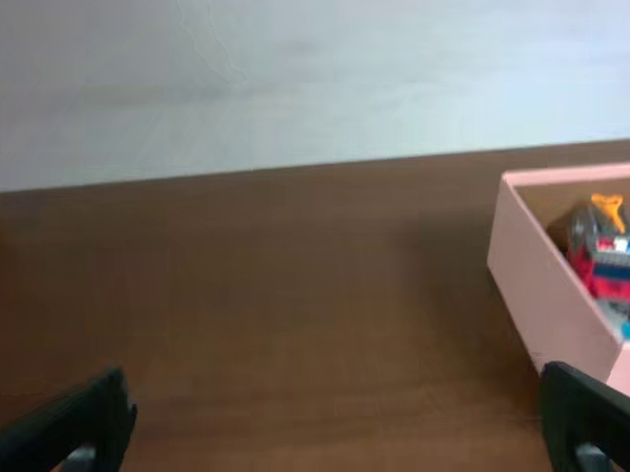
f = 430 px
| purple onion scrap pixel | No purple onion scrap in this image. |
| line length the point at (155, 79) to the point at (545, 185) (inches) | 19.5 |
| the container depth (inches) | 11.3 |
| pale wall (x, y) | (310, 79) |
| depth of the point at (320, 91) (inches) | 22.7 |
